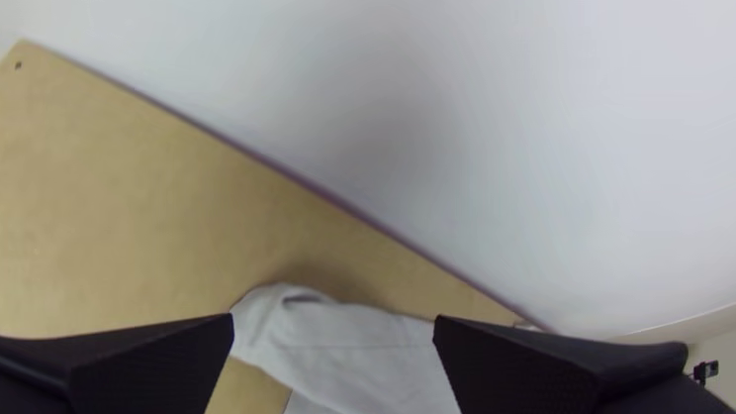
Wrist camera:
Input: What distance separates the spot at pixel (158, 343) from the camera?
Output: roughly 56 mm
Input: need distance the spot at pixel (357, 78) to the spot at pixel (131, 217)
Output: roughly 186 mm
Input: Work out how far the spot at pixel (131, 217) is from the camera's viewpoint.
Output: roughly 200 mm
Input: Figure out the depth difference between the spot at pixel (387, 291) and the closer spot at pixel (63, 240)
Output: roughly 191 mm
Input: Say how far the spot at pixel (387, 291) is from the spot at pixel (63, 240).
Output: roughly 301 mm
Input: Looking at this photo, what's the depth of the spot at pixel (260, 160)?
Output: roughly 310 mm
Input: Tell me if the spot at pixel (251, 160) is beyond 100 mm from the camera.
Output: yep
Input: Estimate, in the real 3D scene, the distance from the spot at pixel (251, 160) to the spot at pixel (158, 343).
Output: roughly 248 mm
